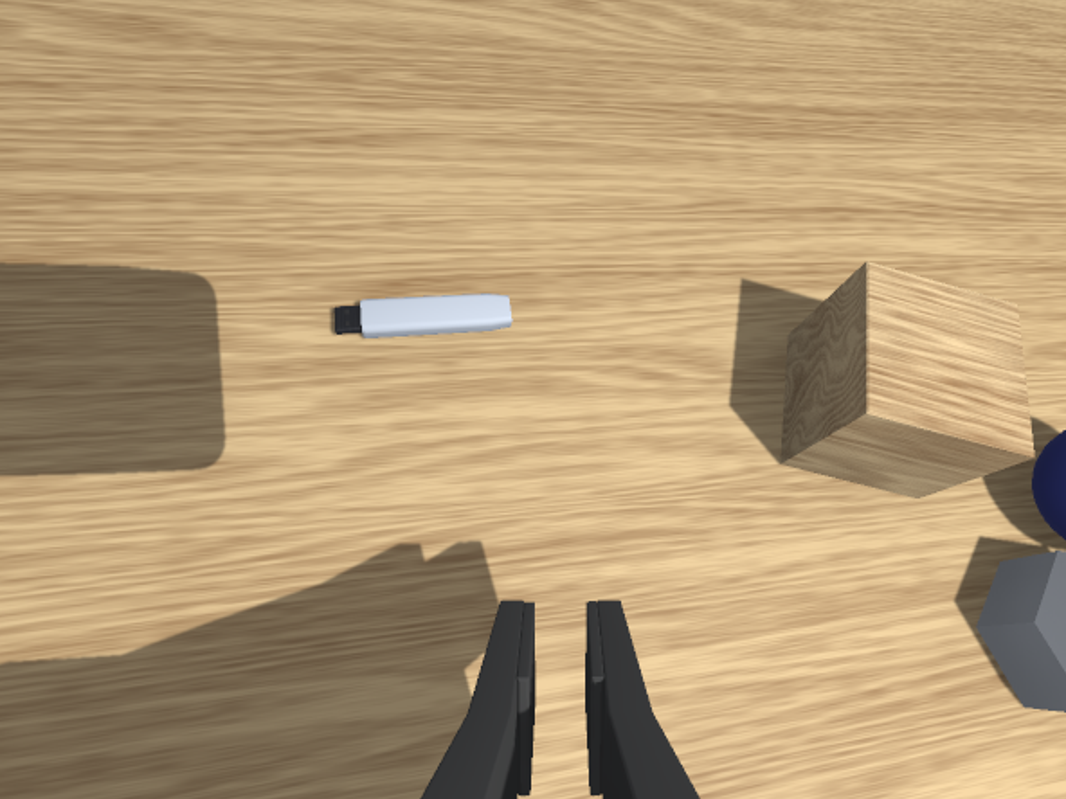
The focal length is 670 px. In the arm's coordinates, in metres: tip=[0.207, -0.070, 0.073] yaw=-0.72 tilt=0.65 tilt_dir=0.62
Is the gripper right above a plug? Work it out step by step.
Plug: at (424, 315)
Spot straight below the gripper: (528, 656)
Offset right in the image ≈ -0.031 m
Offset up in the image ≈ 0.087 m
Image right, in the arm's axes = (cos(yaw), sin(yaw)) = (cos(-0.72), sin(-0.72)) = (0.752, -0.659)
Image up, in the arm's axes = (-sin(yaw), cos(yaw)) = (0.659, 0.752)
Move = offset right × image right + offset up × image up = -0.031 × (0.752, -0.659) + 0.087 × (0.659, 0.752) = (0.034, 0.086) m
Target = tip + move = (0.207, -0.070) + (0.034, 0.086) = (0.241, 0.016) m
Distance to move = √(0.034² + 0.086²) = 0.092 m
Lined up (within 0.02 m)? 0.092 ≥ 0.02, so no
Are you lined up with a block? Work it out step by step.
Block: at (906, 386)
Spot straight below the gripper: (528, 656)
Offset right in the image ≈ 0.085 m
Offset up in the image ≈ 0.058 m
Image right, in the arm's axes = (cos(yaw), sin(yaw)) = (cos(-0.72), sin(-0.72)) = (0.752, -0.659)
Image up, in the arm's axes = (-sin(yaw), cos(yaw)) = (0.659, 0.752)
Move = offset right × image right + offset up × image up = 0.085 × (0.752, -0.659) + 0.058 × (0.659, 0.752) = (0.102, -0.012) m
Target = tip + move = (0.207, -0.070) + (0.102, -0.012) = (0.309, -0.082) m
Distance to move = √(0.102² + (-0.012)²) = 0.103 m
Lined up (within 0.02 m)? 0.103 ≥ 0.02, so no
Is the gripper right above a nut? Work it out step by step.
Nut: at (1045, 641)
Spot straight below the gripper: (528, 656)
Offset right in the image ≈ 0.127 m
Offset up in the image ≈ 0.002 m
Image right, in the arm's axes = (cos(yaw), sin(yaw)) = (cos(-0.72), sin(-0.72)) = (0.752, -0.659)
Image up, in the arm's axes = (-sin(yaw), cos(yaw)) = (0.659, 0.752)
Move = offset right × image right + offset up × image up = 0.127 × (0.752, -0.659) + 0.002 × (0.659, 0.752) = (0.097, -0.082) m
Target = tip + move = (0.207, -0.070) + (0.097, -0.082) = (0.304, -0.152) m
Distance to move = √(0.097² + (-0.082)²) = 0.127 m
Lined up (within 0.02 m)? 0.127 ≥ 0.02, so no
